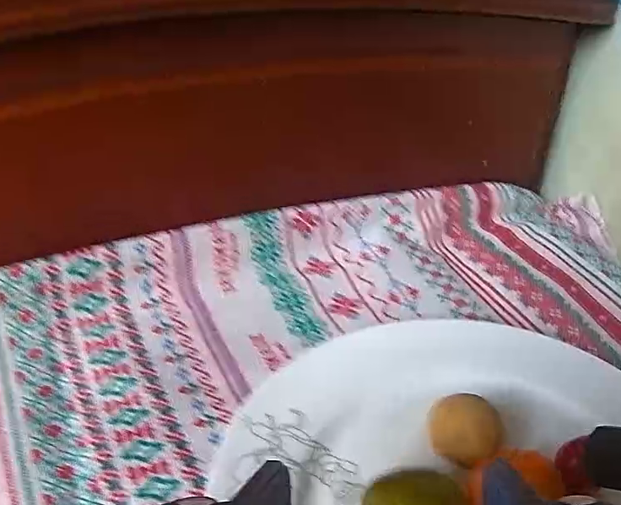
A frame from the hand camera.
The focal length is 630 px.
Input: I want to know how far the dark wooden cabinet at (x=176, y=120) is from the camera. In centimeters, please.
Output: It's about 28.0 centimeters away.
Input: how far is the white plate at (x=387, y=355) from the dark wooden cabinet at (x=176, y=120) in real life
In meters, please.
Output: Close to 0.142 meters.
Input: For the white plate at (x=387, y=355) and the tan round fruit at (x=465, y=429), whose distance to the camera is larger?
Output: The white plate lies farther out.
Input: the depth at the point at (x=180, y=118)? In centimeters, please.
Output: The point at (x=180, y=118) sits about 28.0 centimeters away.
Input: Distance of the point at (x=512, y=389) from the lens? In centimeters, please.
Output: Maybe 26.2 centimeters.
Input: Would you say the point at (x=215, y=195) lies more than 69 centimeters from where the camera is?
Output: No.
